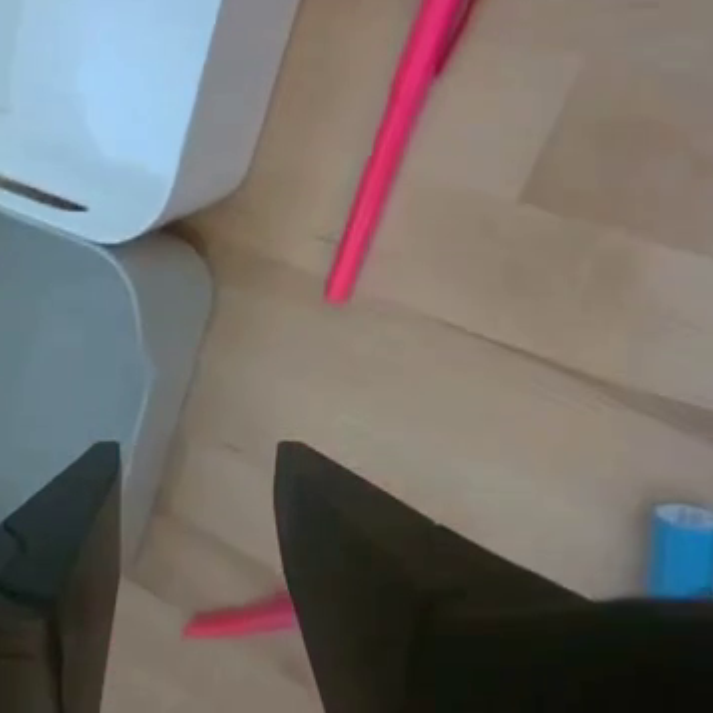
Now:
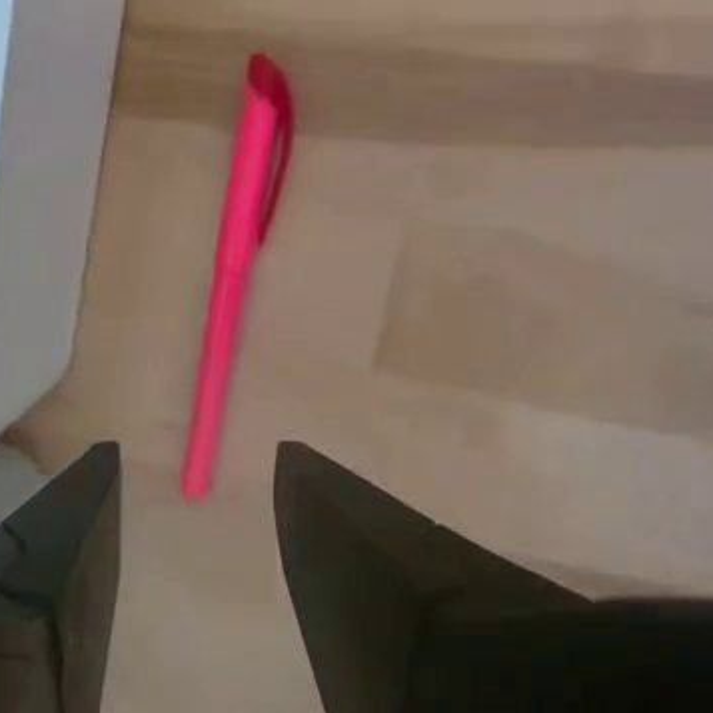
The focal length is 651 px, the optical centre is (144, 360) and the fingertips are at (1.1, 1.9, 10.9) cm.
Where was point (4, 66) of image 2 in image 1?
out of view
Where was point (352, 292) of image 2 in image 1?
[513, 128]
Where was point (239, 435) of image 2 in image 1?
[384, 252]
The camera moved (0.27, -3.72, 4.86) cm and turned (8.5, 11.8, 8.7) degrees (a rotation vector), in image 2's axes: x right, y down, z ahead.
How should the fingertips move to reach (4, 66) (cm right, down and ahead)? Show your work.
Match in image 1: out of view, so can't triangulate
Depth by eye ≈ 13.5 cm
Right of the camera = (x − centre x) × depth ÷ focal length = (4 − 144) × 13.5 ÷ 651 = -2.9 cm
Down from the camera = (y − centre y) × depth ÷ focal length = (66 − 360) × 13.5 ÷ 651 = -6.1 cm
Offset = (right, down, depth) − fingertips = (-2.9, -6.1, 13.5) − (1.1, 1.9, 10.9) = (-4.0, -8.0, 2.6) cm
Would closing now pinch that exact spot? no
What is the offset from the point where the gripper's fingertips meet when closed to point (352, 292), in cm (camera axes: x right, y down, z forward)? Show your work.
Match in image 1: (513, 128)
Lens distortion: small
With the camera's turn undone = (513, 128) rotated by (-8.5, -11.8, -8.7) degrees = (315, 209)
Disparity in y = 209 − 292 = -83 px
Pixels from centre = 209 − 360 = -151 px
Depth = (focal length × move down − pixels from centre × move ahead) ÷ disparity = (651 × (-3.72) − (-151) × 4.86) ÷ (-83) = (-2421.72 − (-733.86)) ÷ (-83) = -1687.86 ÷ (-83) = 20.3 cm
Right of the camera = (x − centre x) × depth ÷ focal length = (352 − 144) × 20.3 ÷ 651 = 6.5 cm
Down from the camera = (y − centre y) × depth ÷ focal length = (292 − 360) × 20.3 ÷ 651 = -2.1 cm
Offset = (right, down, depth) − fingertips = (6.5, -2.1, 20.3) − (1.1, 1.9, 10.9) = (5.4, -4.0, 9.4) cm
Would closing now pinch that exact spot? no
